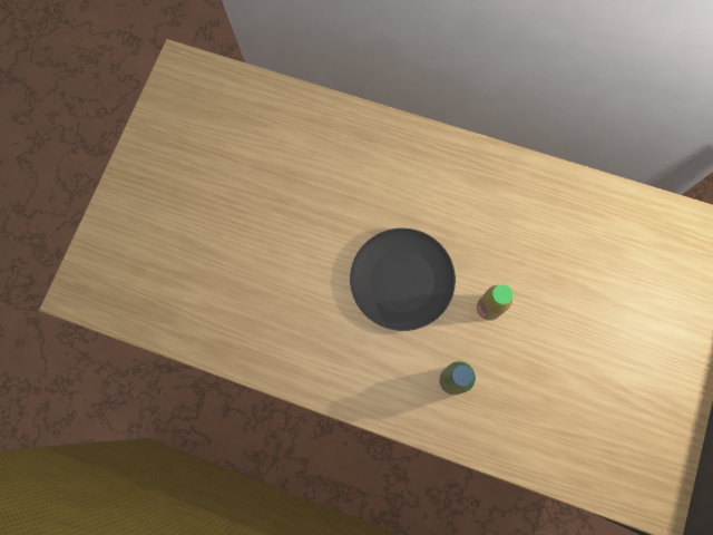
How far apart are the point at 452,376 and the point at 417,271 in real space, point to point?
about 21.9 centimeters
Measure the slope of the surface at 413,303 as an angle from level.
about 1°
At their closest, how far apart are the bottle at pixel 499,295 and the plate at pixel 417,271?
about 4.3 centimeters
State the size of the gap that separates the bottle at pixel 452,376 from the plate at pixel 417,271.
about 7.4 centimeters
